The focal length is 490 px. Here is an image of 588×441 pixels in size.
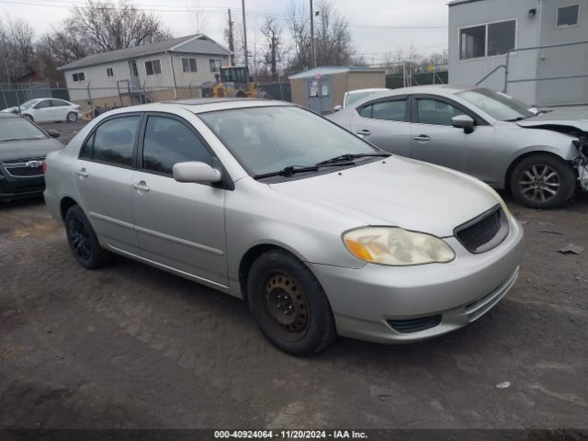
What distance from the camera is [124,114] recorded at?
14.8ft

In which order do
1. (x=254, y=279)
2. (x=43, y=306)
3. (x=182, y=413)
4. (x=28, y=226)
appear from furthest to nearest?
(x=28, y=226), (x=43, y=306), (x=254, y=279), (x=182, y=413)

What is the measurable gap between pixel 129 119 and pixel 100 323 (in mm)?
1786

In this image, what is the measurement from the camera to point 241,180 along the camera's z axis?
3324mm

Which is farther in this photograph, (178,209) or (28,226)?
(28,226)

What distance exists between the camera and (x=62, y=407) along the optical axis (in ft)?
9.36

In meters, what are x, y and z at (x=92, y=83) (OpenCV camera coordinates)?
(-18.89, -12.87, 46.34)

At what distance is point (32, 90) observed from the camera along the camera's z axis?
2919cm

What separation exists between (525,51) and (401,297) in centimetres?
1706

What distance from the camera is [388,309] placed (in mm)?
2707

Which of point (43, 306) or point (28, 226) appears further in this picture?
point (28, 226)

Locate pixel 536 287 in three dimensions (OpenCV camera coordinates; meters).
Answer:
(1.97, 0.54, 4.04)

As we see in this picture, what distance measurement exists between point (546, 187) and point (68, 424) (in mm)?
5568

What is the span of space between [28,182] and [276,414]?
7.03 meters

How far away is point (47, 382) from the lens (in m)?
3.12

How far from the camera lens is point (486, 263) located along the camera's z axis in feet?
9.62

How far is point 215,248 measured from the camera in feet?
11.4

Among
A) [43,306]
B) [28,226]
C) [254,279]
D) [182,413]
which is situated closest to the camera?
[182,413]

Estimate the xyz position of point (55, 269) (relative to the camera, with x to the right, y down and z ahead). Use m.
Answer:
(-2.48, 0.51, 5.14)

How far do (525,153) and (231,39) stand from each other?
50.9 metres

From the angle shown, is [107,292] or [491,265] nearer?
[491,265]

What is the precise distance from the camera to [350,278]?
2.75 metres

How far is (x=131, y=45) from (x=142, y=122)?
59.9m
